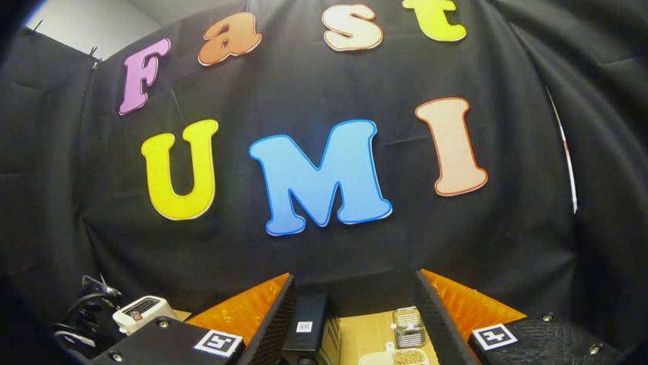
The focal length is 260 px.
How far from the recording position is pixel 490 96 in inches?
23.70

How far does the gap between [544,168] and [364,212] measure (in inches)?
24.52

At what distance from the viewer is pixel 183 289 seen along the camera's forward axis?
677mm

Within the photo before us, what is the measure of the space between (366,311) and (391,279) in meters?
0.15

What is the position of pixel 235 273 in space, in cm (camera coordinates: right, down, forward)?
(-27.2, 31.0, 67.1)

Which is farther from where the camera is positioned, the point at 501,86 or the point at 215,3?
the point at 215,3

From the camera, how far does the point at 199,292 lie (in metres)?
0.68

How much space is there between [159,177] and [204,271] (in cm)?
36.4

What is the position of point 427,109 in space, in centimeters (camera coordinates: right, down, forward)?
(28.7, -23.2, 62.4)

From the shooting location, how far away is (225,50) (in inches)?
25.80

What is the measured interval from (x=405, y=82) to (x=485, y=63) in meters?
0.32

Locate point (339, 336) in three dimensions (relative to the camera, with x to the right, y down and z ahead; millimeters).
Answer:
(29, 469, 546)

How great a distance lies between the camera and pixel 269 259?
2.174 feet

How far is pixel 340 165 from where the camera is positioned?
2.102 ft

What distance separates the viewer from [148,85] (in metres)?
0.68

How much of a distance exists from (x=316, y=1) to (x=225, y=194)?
792mm

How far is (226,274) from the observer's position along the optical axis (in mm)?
674

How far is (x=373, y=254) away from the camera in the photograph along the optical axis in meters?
0.64

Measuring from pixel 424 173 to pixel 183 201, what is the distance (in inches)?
27.59

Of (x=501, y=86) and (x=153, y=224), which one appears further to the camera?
(x=153, y=224)
